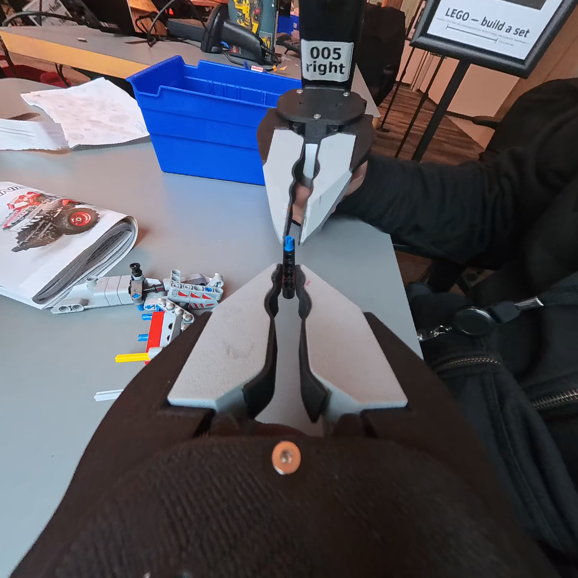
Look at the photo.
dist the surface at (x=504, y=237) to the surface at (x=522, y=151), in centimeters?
10.5
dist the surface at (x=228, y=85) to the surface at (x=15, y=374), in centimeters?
49.3
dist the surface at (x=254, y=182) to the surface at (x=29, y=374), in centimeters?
31.6
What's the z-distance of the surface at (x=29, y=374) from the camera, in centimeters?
15.5
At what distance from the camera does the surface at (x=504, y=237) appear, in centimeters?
33.0
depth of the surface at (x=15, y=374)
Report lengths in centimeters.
15.3
